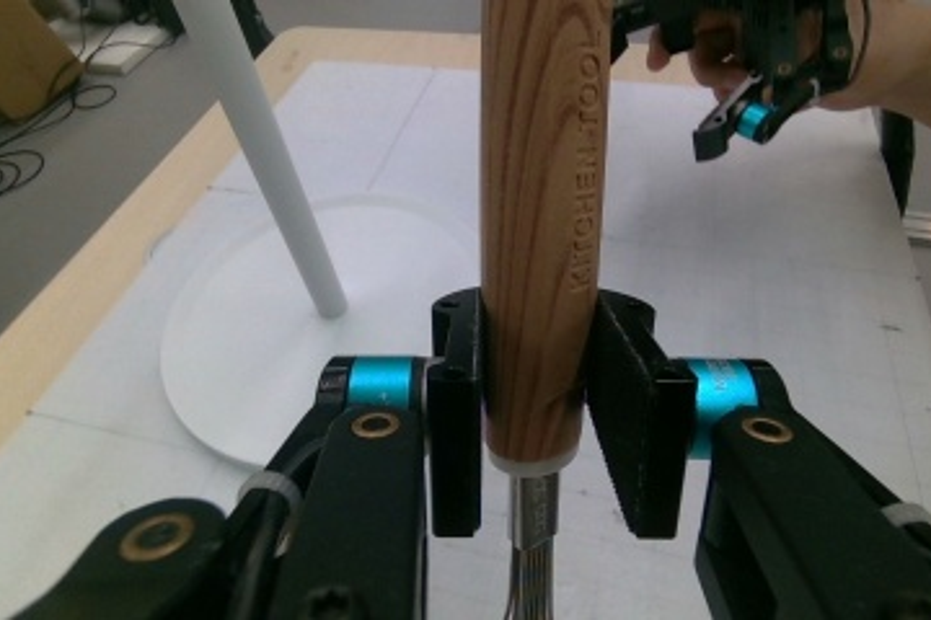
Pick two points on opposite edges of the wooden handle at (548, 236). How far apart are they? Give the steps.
True size ~ 1.9 cm
Edges: (483, 234), (599, 239)
Size in the image = sqrt((599 - 483)**2 + (239 - 234)**2) = 116 px
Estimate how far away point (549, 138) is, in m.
0.087
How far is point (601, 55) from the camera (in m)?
0.086
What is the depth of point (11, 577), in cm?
27.1
